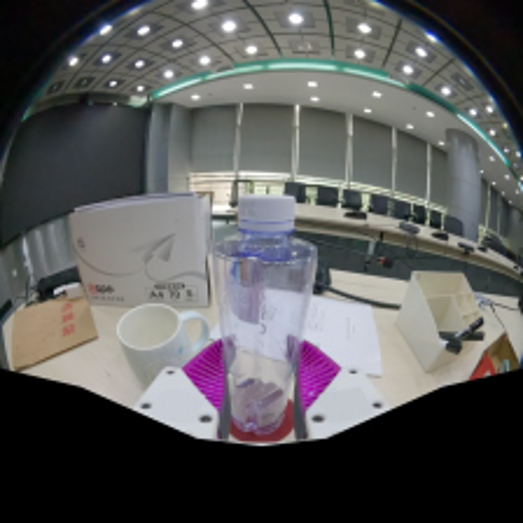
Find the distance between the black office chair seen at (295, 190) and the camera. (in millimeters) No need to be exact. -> 4395 millimeters
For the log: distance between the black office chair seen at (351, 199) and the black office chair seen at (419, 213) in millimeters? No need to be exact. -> 2097 millimeters
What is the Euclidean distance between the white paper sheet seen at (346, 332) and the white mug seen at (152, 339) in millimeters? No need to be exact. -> 323 millimeters
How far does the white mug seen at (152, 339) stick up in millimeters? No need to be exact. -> 98 millimeters
